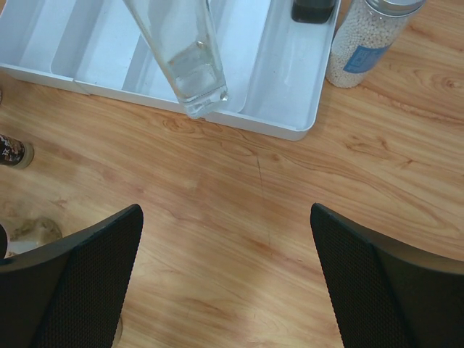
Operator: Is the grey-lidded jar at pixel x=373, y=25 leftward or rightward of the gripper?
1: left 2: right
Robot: 2
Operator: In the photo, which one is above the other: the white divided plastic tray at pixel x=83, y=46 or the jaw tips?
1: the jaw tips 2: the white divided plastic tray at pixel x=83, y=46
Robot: 2
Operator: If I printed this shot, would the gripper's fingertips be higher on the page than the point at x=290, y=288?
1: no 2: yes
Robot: 2
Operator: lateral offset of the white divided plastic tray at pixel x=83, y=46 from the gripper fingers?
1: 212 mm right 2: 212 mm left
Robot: 2
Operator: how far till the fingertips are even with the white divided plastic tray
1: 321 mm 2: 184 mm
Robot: 1
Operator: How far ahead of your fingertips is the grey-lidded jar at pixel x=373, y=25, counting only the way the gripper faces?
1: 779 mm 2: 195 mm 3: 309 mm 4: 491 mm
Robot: 2
